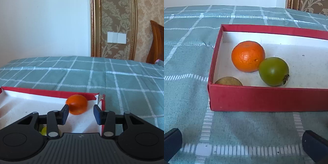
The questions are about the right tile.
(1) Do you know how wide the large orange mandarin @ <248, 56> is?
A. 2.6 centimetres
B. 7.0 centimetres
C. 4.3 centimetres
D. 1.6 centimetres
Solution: C
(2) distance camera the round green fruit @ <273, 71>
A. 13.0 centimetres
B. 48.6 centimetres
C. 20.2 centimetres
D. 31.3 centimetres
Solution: C
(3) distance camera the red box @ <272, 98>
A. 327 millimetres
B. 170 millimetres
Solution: B
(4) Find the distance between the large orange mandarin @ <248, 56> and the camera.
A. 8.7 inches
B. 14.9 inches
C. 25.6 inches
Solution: A
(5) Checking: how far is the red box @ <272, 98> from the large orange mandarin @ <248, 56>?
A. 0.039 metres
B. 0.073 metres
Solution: B
